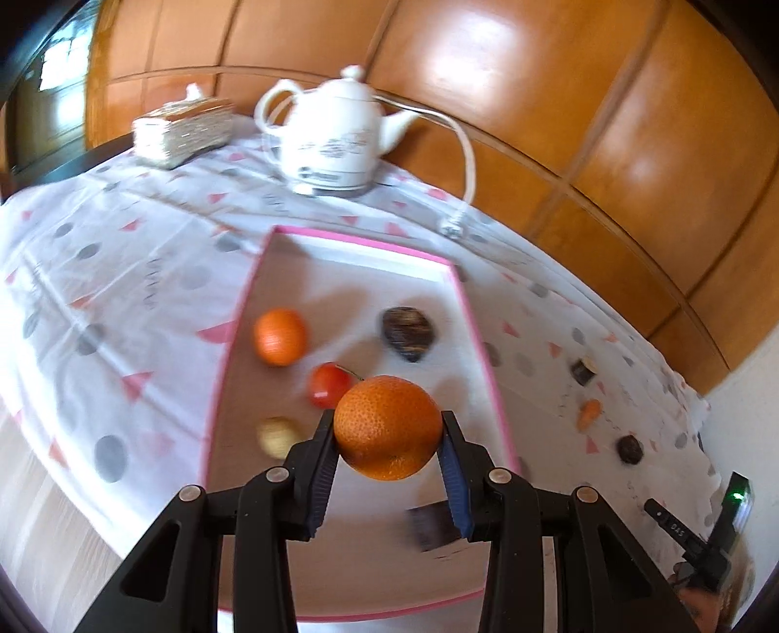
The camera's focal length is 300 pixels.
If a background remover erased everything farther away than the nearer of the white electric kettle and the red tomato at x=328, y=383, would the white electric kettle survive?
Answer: no
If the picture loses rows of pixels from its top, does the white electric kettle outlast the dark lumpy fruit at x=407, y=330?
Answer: no
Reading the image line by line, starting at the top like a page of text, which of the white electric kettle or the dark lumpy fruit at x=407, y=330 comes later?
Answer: the dark lumpy fruit
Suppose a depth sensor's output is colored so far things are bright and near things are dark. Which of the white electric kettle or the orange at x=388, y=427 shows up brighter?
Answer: the white electric kettle
